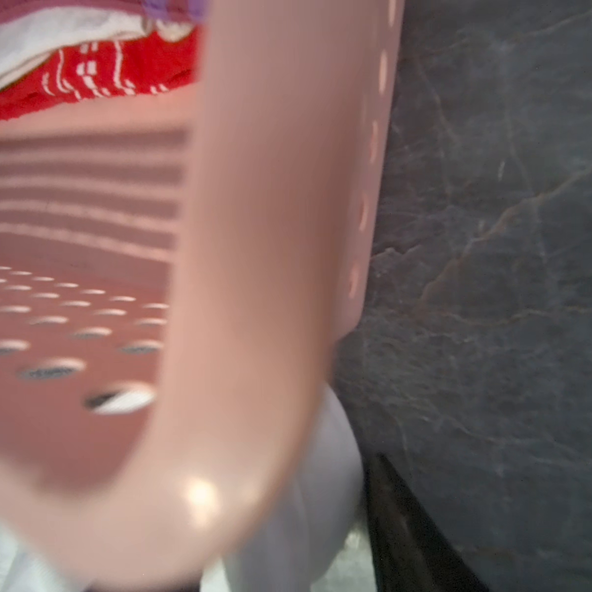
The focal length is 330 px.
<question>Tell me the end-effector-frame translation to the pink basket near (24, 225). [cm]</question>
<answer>left 13.3 centimetres; up 3.9 centimetres; forward 9.9 centimetres</answer>
